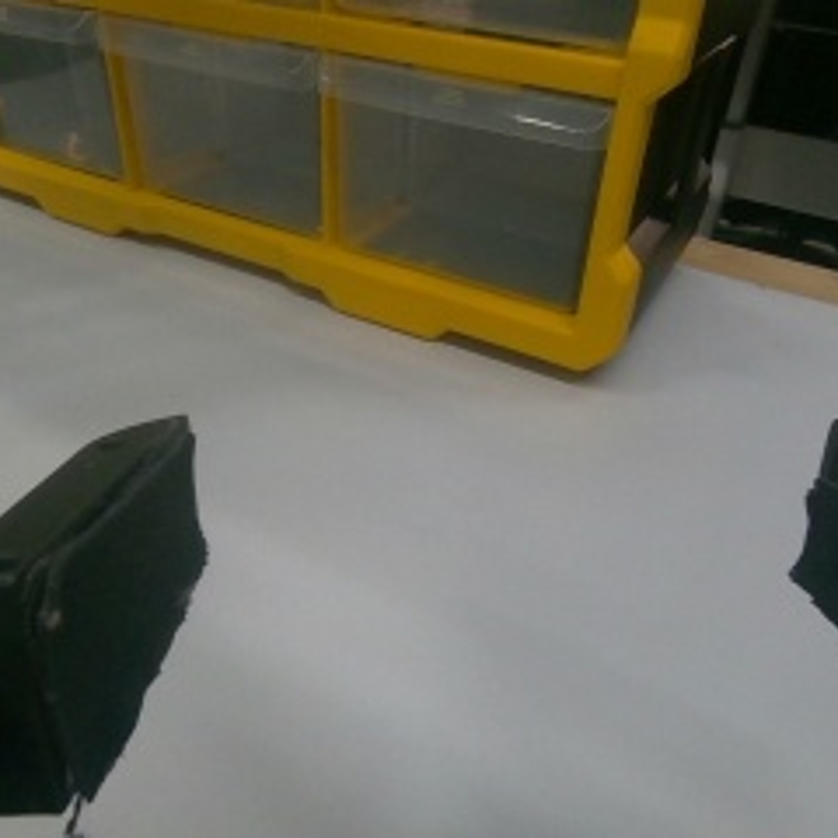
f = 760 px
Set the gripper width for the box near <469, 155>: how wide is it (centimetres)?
Approximately 7.7 cm.
